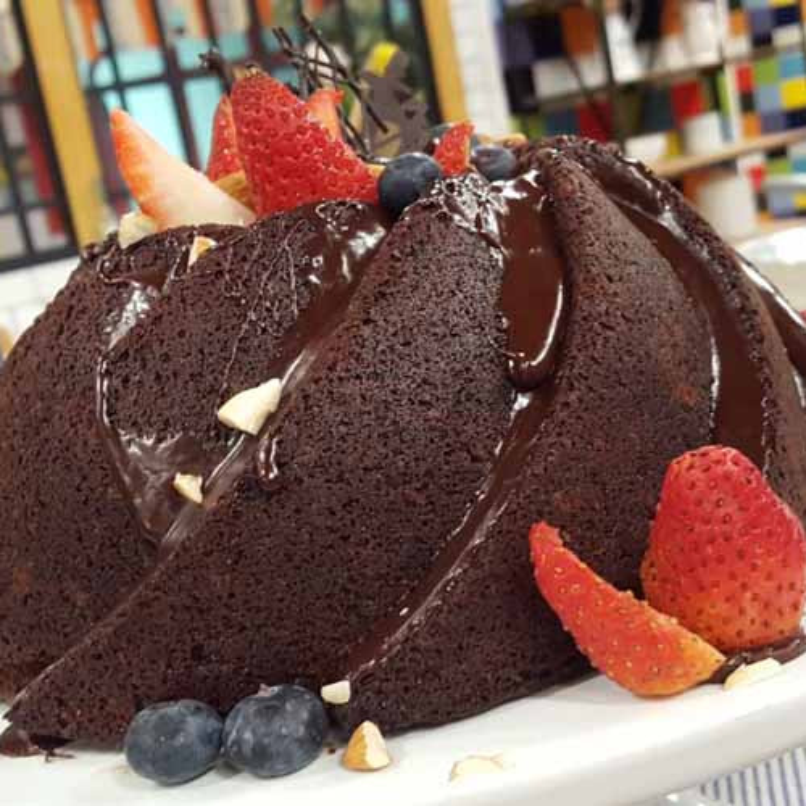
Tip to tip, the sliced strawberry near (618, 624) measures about 3 cm.
